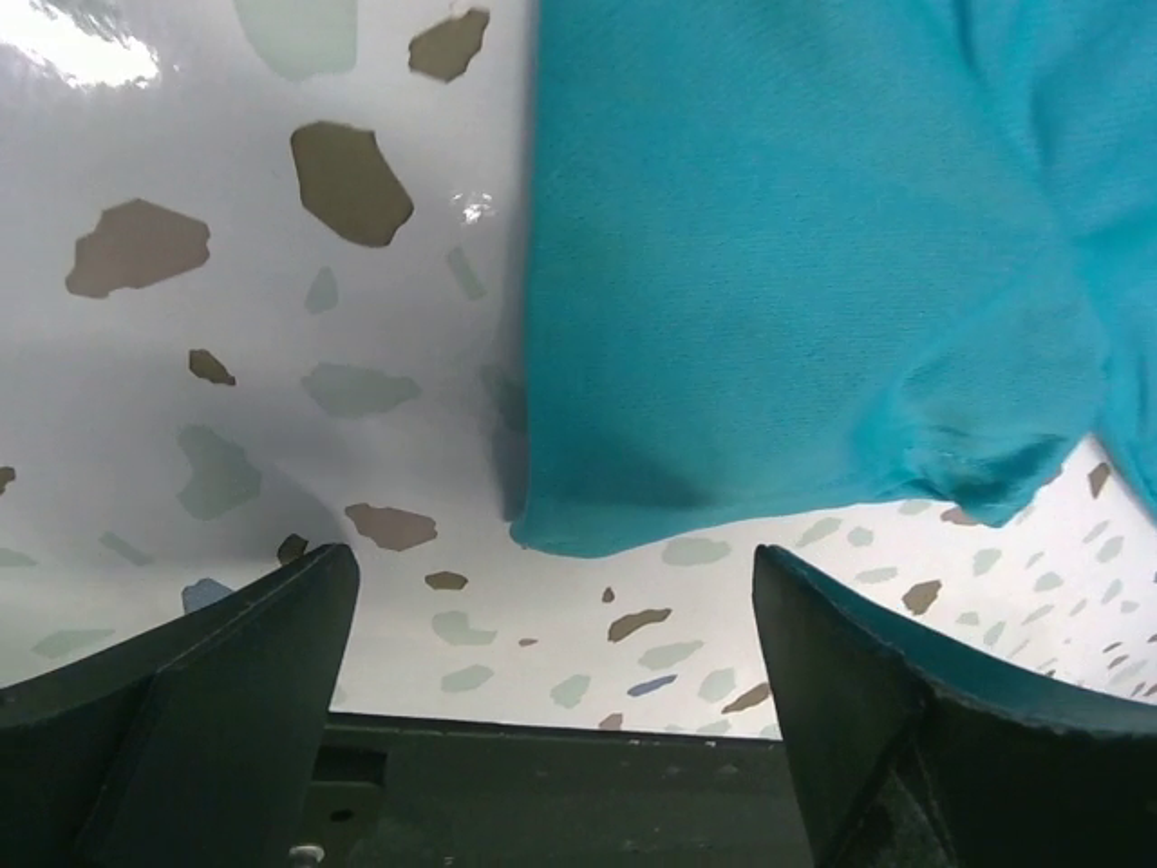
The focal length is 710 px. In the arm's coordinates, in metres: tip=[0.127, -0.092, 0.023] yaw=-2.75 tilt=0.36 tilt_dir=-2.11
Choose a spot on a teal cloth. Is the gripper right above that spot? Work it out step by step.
Teal cloth: at (808, 299)
Where the gripper would land: (540, 527)
Error right in the picture ≈ 0.060 m
Error up in the picture ≈ 0.044 m
Picture right, in the arm's axes = (cos(yaw), sin(yaw)) = (cos(-2.75), sin(-2.75)) = (-0.924, -0.382)
Picture up, in the arm's axes = (-sin(yaw), cos(yaw)) = (0.382, -0.924)
Move = error right × picture right + error up × picture up = 0.060 × (-0.924, -0.382) + 0.044 × (0.382, -0.924) = (-0.039, -0.064) m
Target = tip + move = (0.127, -0.092) + (-0.039, -0.064) = (0.088, -0.156) m
Distance to move = √((-0.039)² + (-0.064)²) = 0.075 m
Lined up (within 0.02 m)? 0.075 ≥ 0.02, so no
